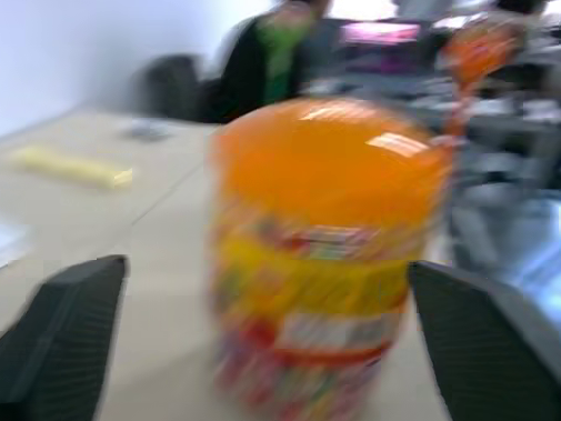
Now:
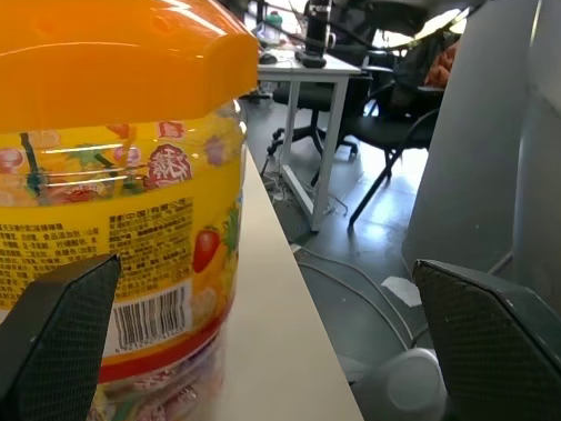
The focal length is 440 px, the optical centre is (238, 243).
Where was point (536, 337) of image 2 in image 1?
on the gripper
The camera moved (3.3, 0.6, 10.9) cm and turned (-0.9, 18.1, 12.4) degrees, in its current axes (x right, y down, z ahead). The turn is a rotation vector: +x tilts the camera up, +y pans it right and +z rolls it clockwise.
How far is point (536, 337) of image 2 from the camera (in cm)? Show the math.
Match in image 1: it moves with the camera, so can't triangulate
Estimated depth ≈ 6.5 cm
